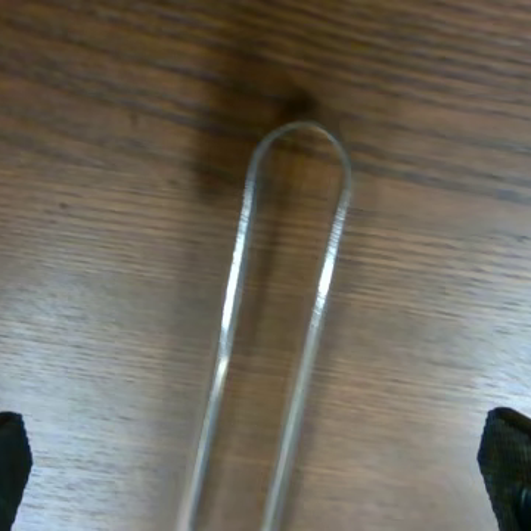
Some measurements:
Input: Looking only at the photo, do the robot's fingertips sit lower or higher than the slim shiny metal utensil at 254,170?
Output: lower
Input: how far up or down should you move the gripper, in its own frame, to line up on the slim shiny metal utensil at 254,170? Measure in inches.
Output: up: 1.6 in
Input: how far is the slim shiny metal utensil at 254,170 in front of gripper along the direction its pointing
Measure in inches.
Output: 1.8 in
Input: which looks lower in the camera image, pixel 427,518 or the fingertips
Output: pixel 427,518
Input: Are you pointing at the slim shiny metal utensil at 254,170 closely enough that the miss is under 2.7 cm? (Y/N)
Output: N
